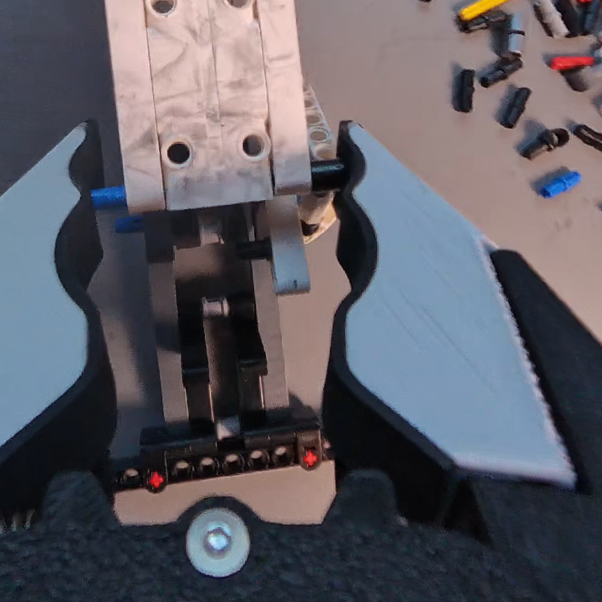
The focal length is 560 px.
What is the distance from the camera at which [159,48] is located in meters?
0.11

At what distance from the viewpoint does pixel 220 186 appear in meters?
0.12

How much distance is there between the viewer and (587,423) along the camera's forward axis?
7.6cm

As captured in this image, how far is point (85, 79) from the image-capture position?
180mm

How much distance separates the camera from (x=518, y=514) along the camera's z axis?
0.07m

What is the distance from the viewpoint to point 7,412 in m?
0.07

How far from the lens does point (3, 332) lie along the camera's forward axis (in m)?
0.07

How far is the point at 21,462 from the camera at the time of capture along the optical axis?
65 mm

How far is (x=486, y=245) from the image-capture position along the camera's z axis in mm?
99
